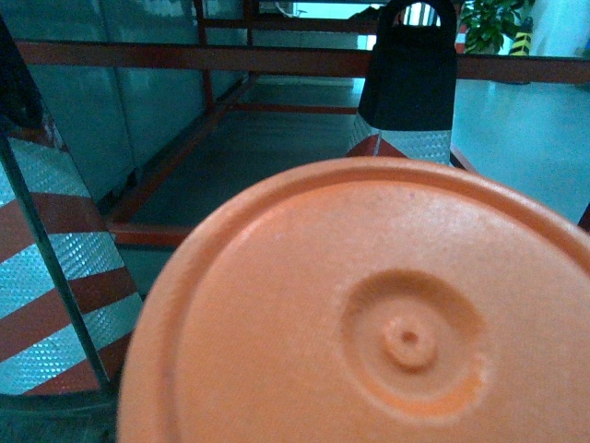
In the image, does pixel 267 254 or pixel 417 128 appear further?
pixel 417 128

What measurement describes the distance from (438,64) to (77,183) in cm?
51.2

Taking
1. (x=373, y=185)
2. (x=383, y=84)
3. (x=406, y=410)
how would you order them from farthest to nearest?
(x=383, y=84)
(x=373, y=185)
(x=406, y=410)

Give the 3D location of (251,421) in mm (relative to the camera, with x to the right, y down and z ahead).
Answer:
(-9, 32, 63)

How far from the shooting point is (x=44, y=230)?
0.473 m

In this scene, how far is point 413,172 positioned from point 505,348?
42mm

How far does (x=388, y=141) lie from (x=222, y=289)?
0.426 m

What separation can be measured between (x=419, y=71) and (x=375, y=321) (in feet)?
1.425

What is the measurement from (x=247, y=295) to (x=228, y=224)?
17 millimetres

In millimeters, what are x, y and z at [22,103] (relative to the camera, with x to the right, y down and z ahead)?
(-333, -151, 442)

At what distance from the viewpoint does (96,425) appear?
0.587 m

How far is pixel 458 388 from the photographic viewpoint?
0.065 metres

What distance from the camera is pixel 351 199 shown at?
8.4cm

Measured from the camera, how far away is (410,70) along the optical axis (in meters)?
0.434

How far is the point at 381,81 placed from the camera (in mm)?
453

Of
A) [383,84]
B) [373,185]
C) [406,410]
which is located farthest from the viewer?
[383,84]

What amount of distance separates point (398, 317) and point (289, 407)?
0.084ft

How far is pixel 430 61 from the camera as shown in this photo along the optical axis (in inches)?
16.91

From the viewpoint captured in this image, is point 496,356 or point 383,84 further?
point 383,84

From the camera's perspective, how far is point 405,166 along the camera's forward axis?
0.290 feet

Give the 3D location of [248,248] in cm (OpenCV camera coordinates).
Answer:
(-1.1, 0.4, 7.9)

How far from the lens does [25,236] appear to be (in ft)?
1.539

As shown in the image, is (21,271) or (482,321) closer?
(482,321)
